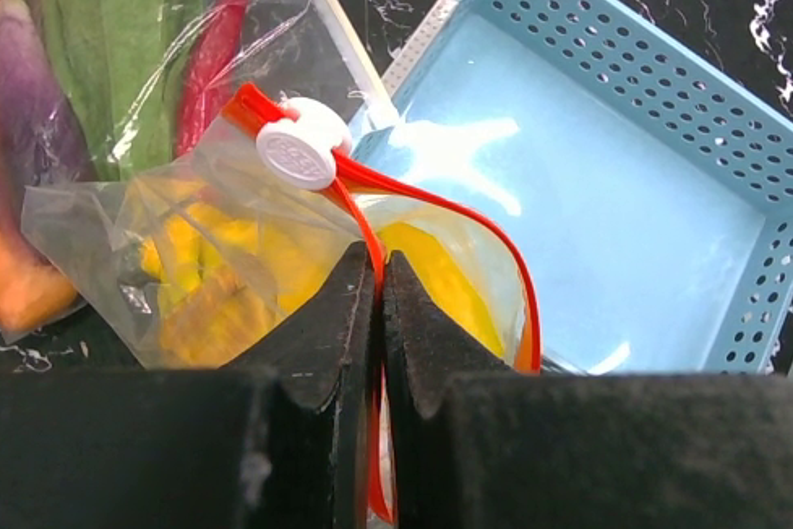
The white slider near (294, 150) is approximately 1.4 cm in width.
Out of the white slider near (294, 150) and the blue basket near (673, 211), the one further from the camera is the blue basket.
